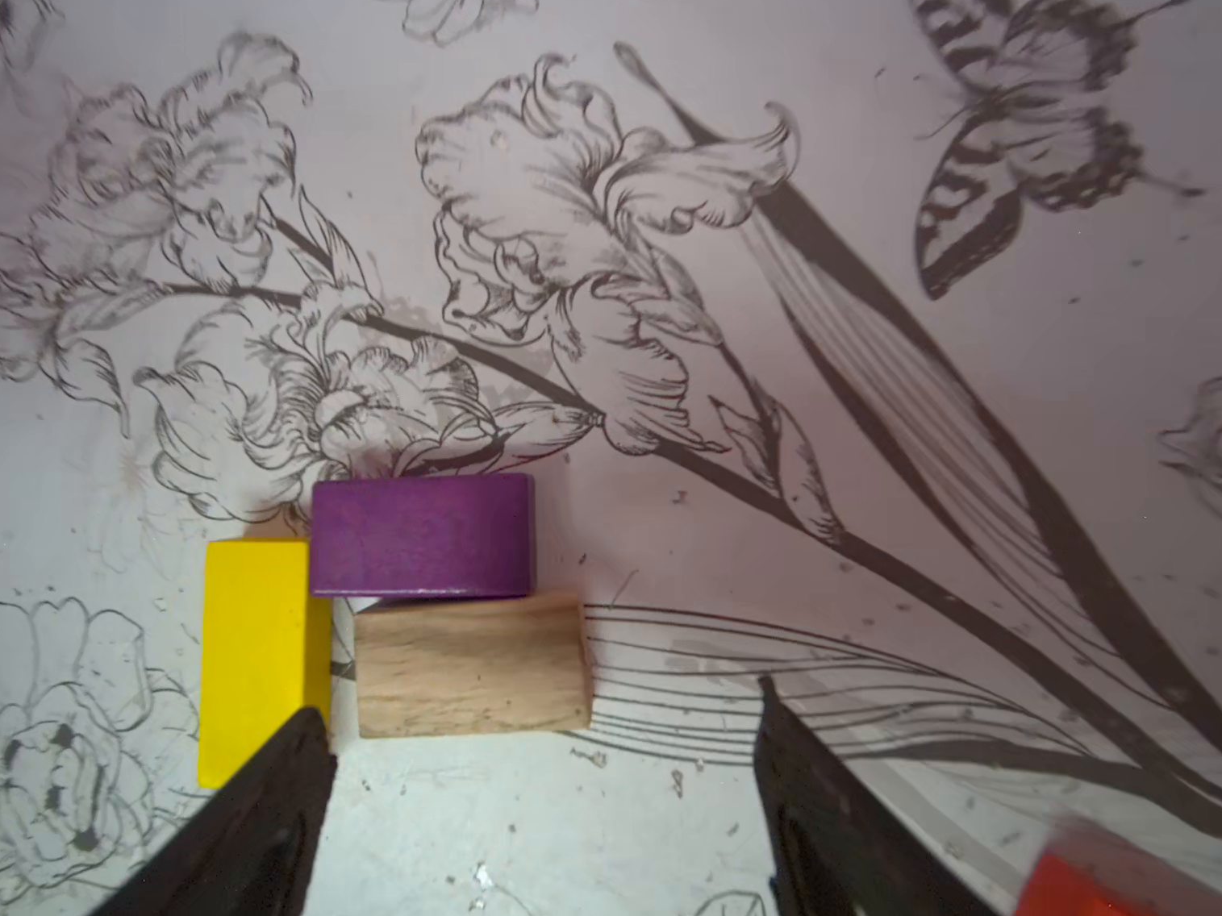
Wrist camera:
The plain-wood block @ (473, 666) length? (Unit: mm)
60 mm
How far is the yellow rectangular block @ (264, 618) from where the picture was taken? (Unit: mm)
147 mm
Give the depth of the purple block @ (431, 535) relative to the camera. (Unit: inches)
5.6 in
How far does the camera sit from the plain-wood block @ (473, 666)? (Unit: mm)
138 mm
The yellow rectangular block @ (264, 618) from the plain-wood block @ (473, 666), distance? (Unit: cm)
5.9 cm
